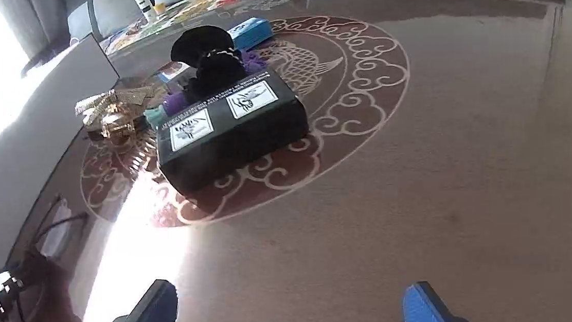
End to end, the black card box spans about 10.0 centimeters.
Relative to the camera, the black card box sits at a depth of 19.7 centimeters.
